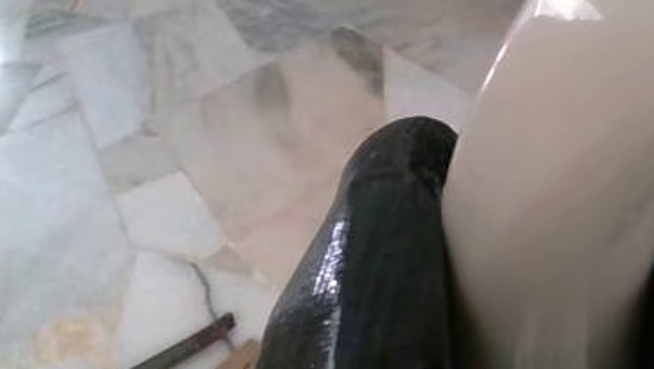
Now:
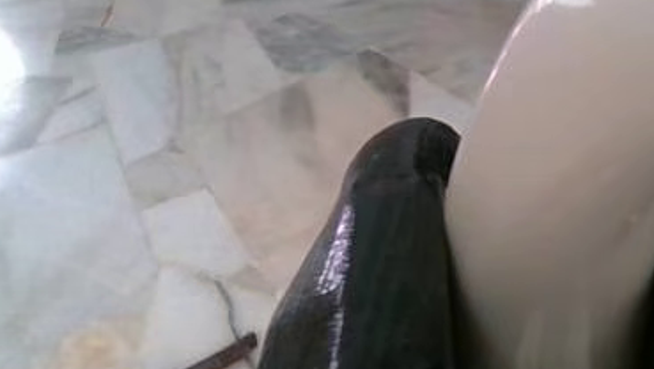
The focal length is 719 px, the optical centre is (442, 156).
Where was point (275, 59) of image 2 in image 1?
[248, 39]
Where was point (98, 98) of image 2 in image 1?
[70, 83]
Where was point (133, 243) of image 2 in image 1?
[109, 228]
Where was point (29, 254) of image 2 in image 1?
[4, 242]
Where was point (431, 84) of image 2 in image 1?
[405, 60]
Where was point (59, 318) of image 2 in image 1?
[36, 305]
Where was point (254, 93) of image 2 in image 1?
[227, 74]
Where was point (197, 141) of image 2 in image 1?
[171, 123]
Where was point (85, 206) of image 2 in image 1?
[60, 192]
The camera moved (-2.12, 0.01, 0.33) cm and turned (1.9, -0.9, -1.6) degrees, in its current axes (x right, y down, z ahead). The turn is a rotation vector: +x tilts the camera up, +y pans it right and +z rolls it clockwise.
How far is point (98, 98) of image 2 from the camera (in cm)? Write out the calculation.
Same point in image 1: (70, 83)
Lens distortion: small
With the camera's turn undone = (70, 83) rotated by (-1.9, 0.9, 1.6) degrees = (87, 97)
Disparity in x = 87 - 98 = -11 px
Pixels from centre = 87 - 442 = -355 px
Depth = (focal length * move right - pixels from centre * move ahead) / disparity = (719 * (-2.12) - (-355) * 0.33) / (-11) = (-1524.28 - (-117.15)) / (-11) = -1407.13 / (-11) = 127.9 cm
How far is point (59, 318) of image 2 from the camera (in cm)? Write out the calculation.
Same point in image 1: (36, 305)
Lens distortion: small
With the camera's turn undone = (36, 305) rotated by (-1.9, 0.9, 1.6) degrees = (44, 317)
Disparity in x = 44 - 59 = -15 px
Pixels from centre = 44 - 442 = -398 px
Depth = (focal length * move right - pixels from centre * move ahead) / disparity = (719 * (-2.12) - (-398) * 0.33) / (-15) = (-1524.28 - (-131.34)) / (-15) = -1392.94 / (-15) = 92.9 cm
